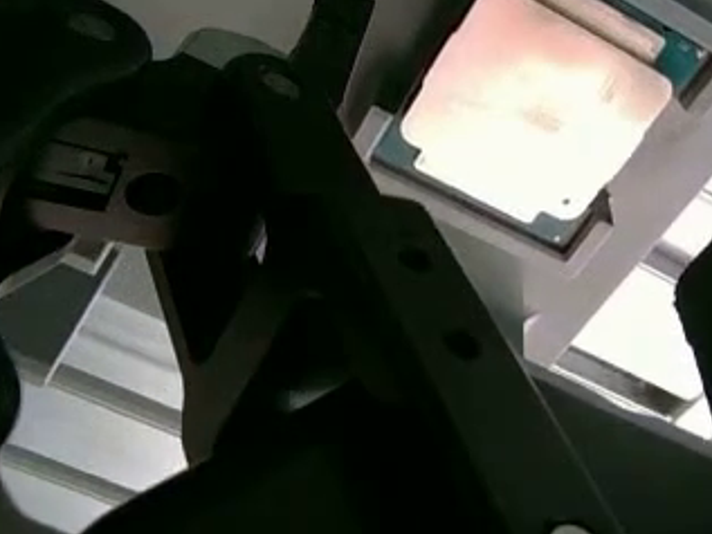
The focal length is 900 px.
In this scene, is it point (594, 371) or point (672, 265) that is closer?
point (672, 265)

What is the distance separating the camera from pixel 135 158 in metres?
0.100

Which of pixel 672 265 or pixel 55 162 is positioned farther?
pixel 672 265

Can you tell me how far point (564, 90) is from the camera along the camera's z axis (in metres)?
0.165

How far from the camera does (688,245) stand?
210mm

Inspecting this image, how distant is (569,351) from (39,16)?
172 mm

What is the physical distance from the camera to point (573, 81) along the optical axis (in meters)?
0.164

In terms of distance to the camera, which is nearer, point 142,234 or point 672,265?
point 142,234

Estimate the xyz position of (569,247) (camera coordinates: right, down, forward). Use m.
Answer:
(0.047, -0.004, 0.192)

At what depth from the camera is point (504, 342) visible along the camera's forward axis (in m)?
0.081

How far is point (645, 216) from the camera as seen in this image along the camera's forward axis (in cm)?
19.6

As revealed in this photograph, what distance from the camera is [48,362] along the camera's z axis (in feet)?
0.641

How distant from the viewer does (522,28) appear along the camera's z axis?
159mm

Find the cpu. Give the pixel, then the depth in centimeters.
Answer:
(535, 104), 16.7 centimeters

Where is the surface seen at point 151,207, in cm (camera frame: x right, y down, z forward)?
(-2.3, -0.7, 10.4)

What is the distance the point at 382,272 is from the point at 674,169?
4.95 inches

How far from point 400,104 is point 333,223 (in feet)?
0.310

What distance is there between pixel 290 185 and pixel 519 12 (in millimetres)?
83
